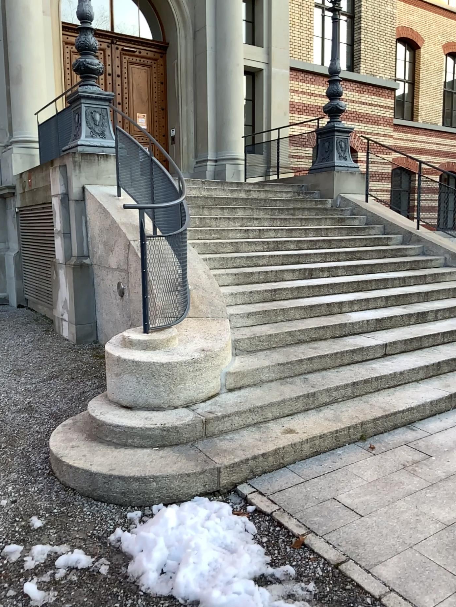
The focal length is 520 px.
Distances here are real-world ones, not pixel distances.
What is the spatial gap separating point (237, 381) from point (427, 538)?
5.46ft

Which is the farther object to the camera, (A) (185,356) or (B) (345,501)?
(A) (185,356)

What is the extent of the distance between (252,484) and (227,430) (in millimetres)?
414

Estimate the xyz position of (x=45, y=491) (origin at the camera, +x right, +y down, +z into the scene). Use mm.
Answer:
(-1045, 1078, 3011)

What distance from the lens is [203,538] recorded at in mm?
2477

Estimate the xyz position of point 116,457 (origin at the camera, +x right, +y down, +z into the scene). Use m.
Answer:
(-0.65, 0.90, 3.06)

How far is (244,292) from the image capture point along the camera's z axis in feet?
16.3

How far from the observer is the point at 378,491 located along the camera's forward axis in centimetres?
297

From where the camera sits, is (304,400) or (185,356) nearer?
(185,356)

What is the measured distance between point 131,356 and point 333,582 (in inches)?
70.2

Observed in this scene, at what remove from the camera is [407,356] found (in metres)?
4.61

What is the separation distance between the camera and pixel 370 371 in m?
4.29

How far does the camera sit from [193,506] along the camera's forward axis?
2.77 metres

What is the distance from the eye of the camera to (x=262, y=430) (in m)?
3.42

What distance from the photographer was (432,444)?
3.53m

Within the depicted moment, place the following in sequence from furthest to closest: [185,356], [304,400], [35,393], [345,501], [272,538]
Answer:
1. [35,393]
2. [304,400]
3. [185,356]
4. [345,501]
5. [272,538]

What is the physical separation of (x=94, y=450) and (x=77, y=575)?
2.92ft

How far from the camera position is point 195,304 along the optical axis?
14.4ft

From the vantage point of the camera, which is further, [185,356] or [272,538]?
[185,356]

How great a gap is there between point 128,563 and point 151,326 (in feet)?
5.99

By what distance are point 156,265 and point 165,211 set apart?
405mm

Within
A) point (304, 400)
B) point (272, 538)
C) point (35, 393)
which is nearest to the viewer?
point (272, 538)

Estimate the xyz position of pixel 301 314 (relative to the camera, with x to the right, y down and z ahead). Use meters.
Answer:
(0.69, 0.10, 4.89)
